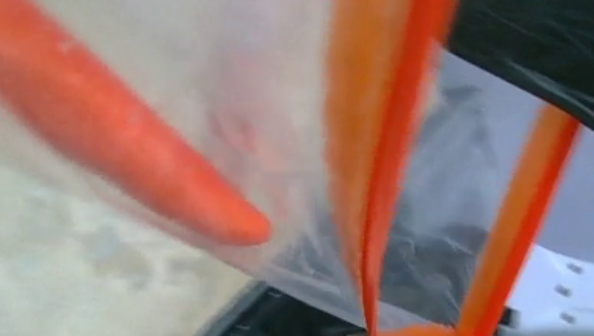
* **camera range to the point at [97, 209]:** 38.1 centimetres
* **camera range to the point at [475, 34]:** 11.0 centimetres
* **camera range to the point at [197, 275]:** 43.3 centimetres
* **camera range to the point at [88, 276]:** 37.5 centimetres
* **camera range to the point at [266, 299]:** 47.0 centimetres
